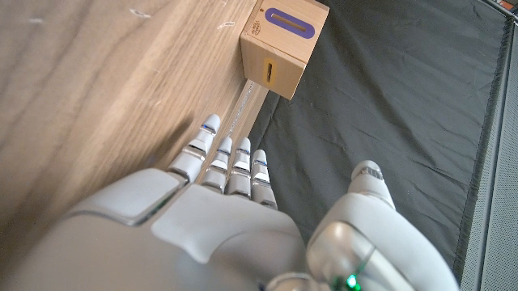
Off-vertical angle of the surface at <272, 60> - 0 deg
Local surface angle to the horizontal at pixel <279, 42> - 89 deg
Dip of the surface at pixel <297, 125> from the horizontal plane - 89 deg
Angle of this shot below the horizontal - 4 deg
